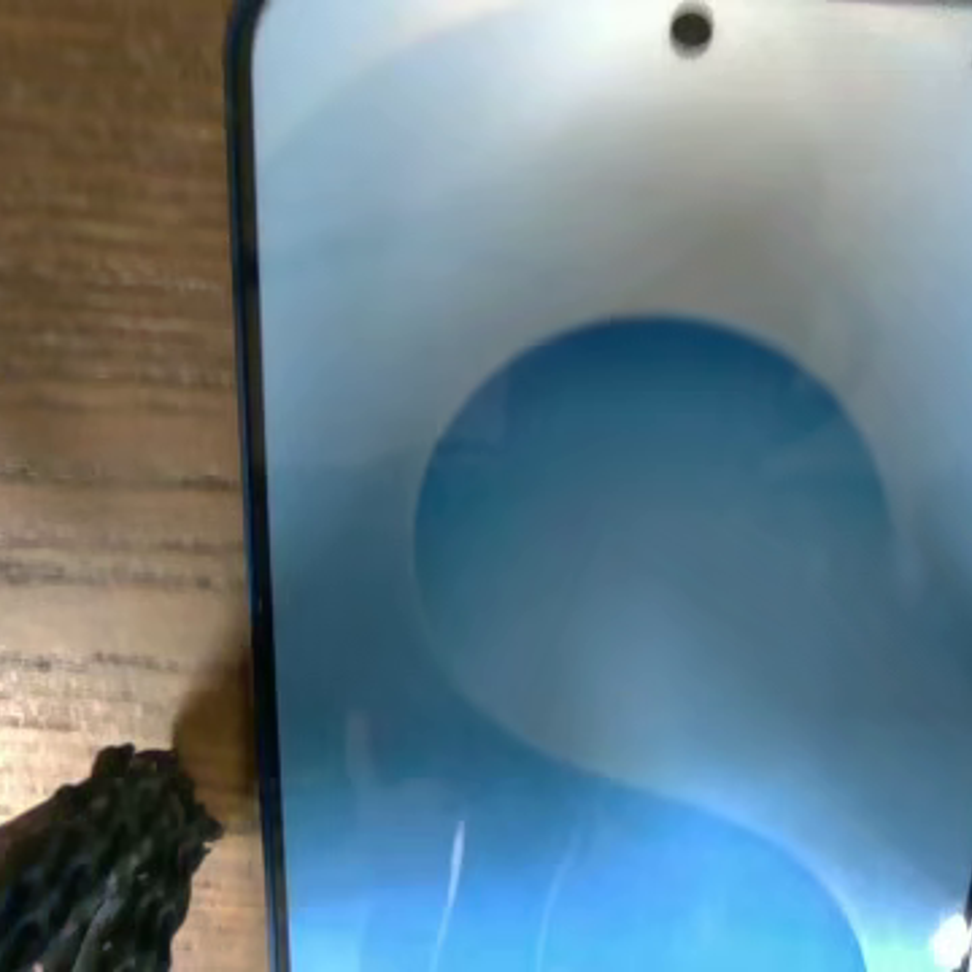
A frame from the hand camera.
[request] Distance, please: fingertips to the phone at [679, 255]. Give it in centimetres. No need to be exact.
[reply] 6 centimetres
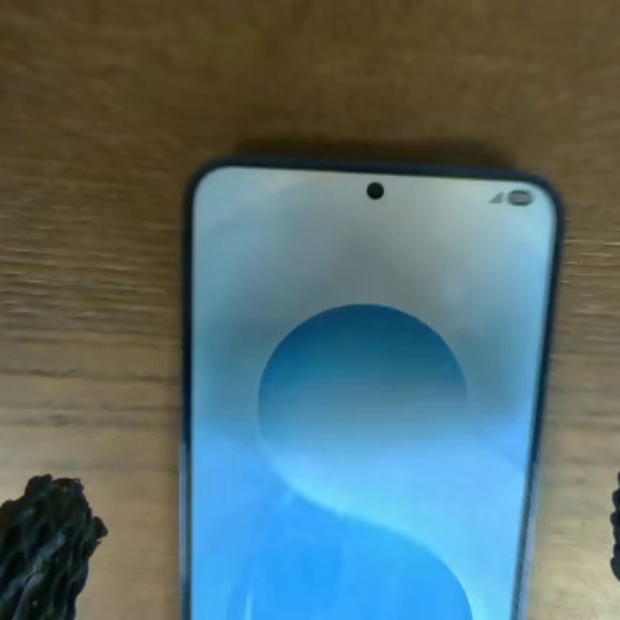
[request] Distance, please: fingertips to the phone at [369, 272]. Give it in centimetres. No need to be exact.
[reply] 5 centimetres
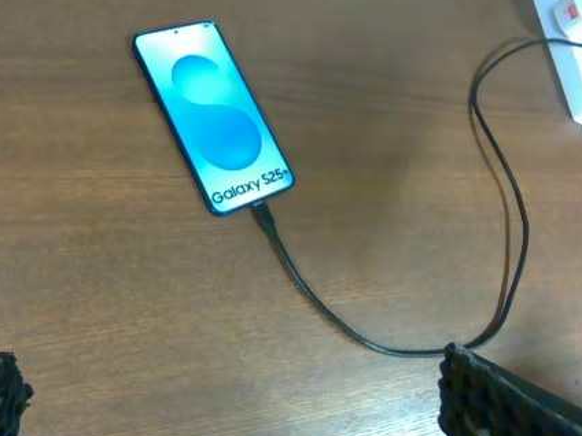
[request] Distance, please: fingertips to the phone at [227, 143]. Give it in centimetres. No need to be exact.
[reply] 26 centimetres
